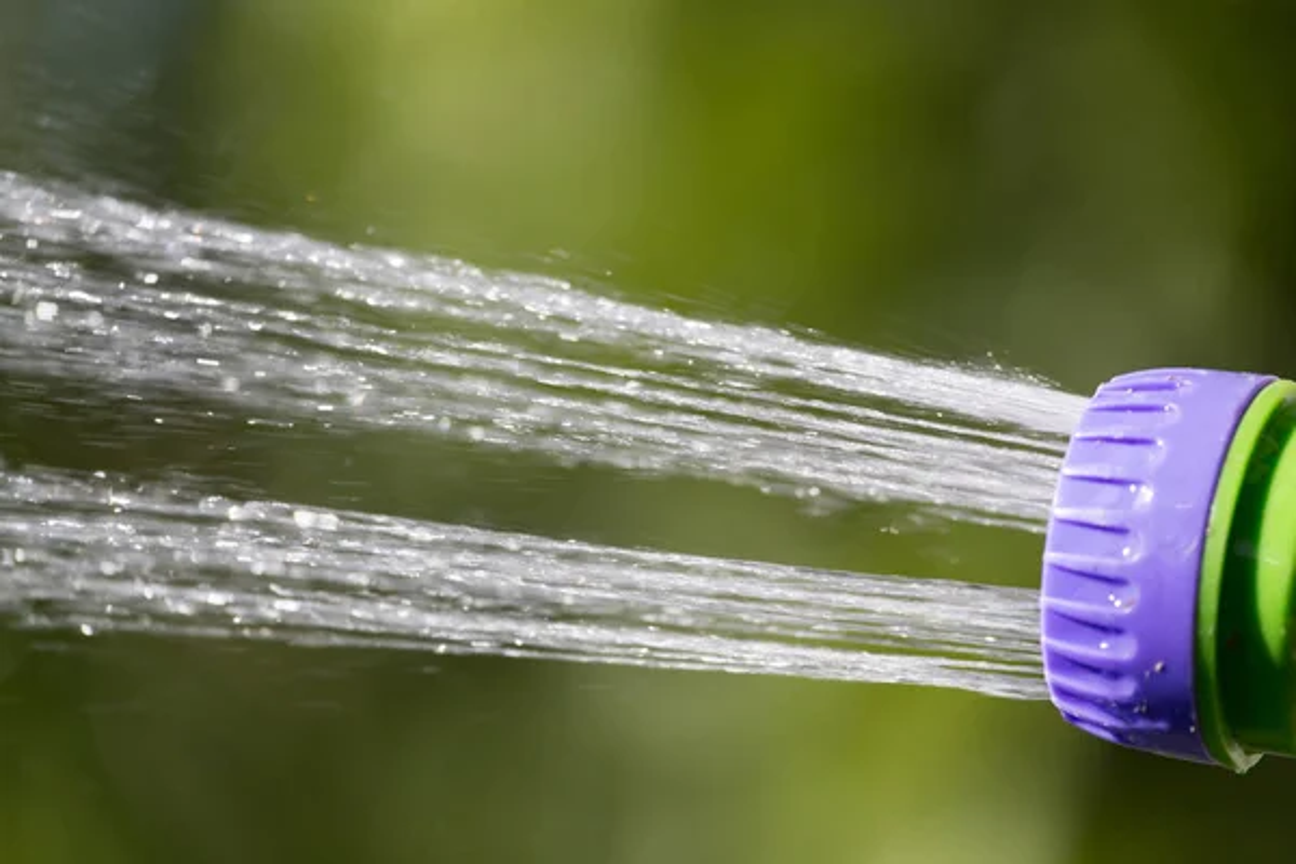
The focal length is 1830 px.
[request] I want to know how far the ridged purple grip is from the camera. Answer in cm. Format: JSON
[reply] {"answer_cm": 25.3}
[request] What's the physical length of the ridged purple grip, in cm? Format: JSON
[reply] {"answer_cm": 5.2}
